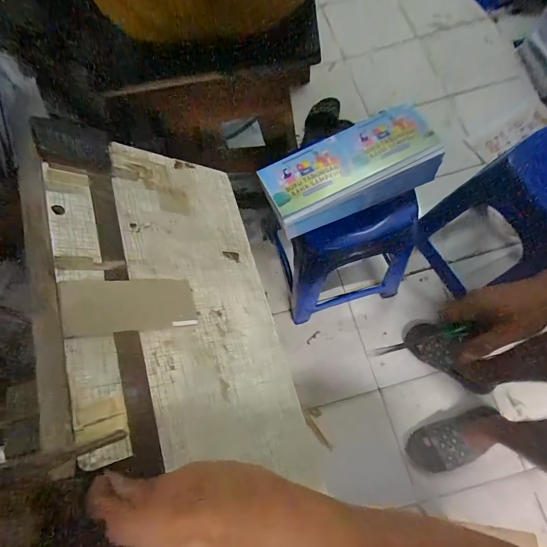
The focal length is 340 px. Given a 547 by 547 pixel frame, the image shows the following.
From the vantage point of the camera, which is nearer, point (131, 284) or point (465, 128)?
point (131, 284)

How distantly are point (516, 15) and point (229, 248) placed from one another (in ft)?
5.250

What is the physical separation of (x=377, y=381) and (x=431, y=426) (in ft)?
0.592

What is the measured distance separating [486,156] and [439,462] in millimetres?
1017

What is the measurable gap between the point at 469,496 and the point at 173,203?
107.3 cm

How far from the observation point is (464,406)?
95.0 cm

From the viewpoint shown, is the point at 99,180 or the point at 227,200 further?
the point at 227,200

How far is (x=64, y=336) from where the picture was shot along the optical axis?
23.3 cm

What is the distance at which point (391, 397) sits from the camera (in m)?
0.988

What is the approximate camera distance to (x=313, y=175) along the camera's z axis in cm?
58.4

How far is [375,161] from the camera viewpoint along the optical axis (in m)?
0.585

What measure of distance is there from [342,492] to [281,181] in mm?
875

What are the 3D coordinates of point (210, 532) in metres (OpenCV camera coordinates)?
(-0.034, 0.140, 0.184)

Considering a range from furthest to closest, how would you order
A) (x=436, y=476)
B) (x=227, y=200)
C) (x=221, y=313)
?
(x=436, y=476) → (x=227, y=200) → (x=221, y=313)

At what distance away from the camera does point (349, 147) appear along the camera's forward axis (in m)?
0.600

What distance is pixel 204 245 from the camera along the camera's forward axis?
1.164ft

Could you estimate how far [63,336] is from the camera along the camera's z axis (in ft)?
0.762

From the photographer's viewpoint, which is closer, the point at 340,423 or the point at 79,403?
the point at 79,403

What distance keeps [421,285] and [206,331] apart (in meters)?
0.941

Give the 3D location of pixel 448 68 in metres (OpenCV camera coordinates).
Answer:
(0.676, -0.791, 1.312)

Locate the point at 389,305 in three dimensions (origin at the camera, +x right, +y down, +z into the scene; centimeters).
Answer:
(36.7, 10.1, 107.4)

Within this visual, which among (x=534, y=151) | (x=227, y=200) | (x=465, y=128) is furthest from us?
(x=465, y=128)

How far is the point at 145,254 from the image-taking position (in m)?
0.303
